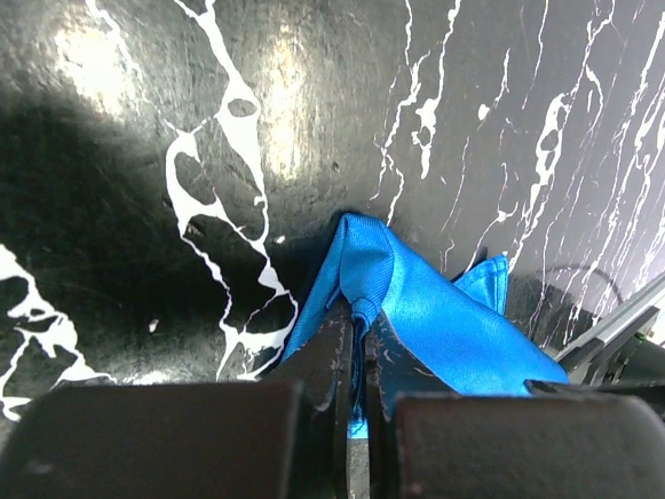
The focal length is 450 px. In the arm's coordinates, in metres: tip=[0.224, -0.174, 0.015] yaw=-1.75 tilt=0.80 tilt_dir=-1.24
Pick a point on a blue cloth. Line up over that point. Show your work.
Blue cloth: at (453, 326)
Spot straight below the gripper: (345, 300)
Gap right in the picture ≈ 0.039 m
Gap up in the picture ≈ -0.020 m
Picture right, in the arm's axes = (cos(yaw), sin(yaw)) = (cos(-1.75), sin(-1.75)) = (-0.178, -0.984)
Picture up, in the arm's axes = (-sin(yaw), cos(yaw)) = (0.984, -0.178)
Move = gap right × picture right + gap up × picture up = 0.039 × (-0.178, -0.984) + (-0.020) × (0.984, -0.178) = (-0.027, -0.035) m
New position = tip + move = (0.224, -0.174) + (-0.027, -0.035) = (0.197, -0.209) m
Length of the move = √((-0.027)² + (-0.035)²) = 0.044 m
Lined up to begin with (within 0.02 m)? 0.044 ≥ 0.02, so no
